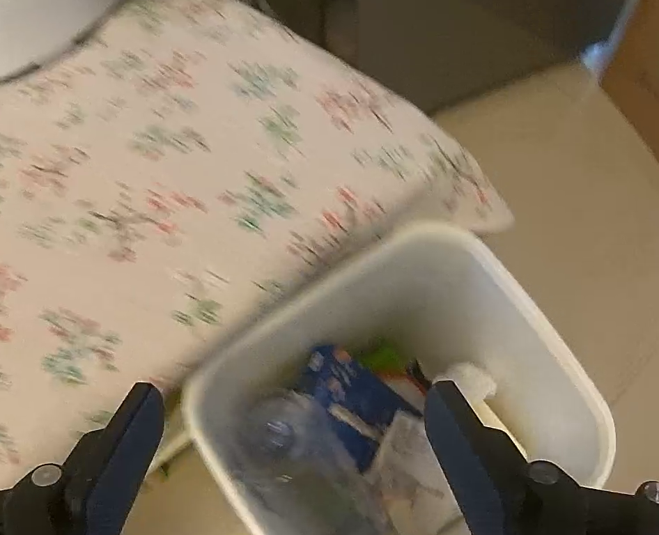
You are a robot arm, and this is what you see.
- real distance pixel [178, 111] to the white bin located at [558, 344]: 303mm
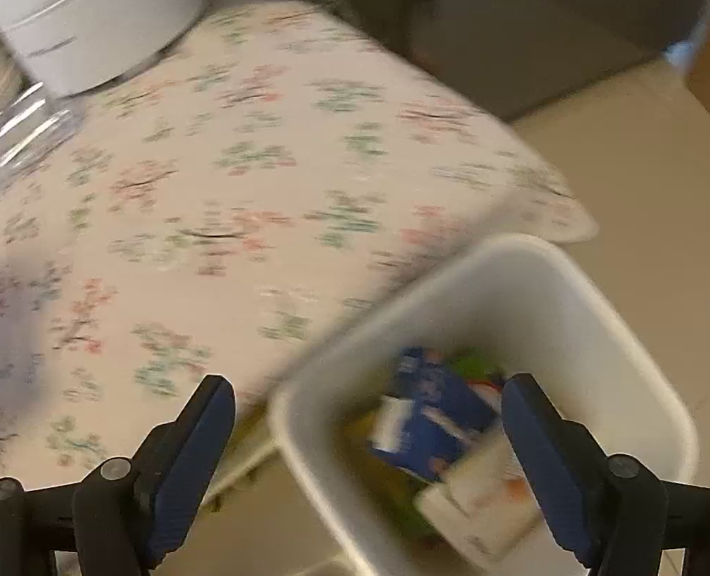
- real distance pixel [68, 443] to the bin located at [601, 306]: 349mm
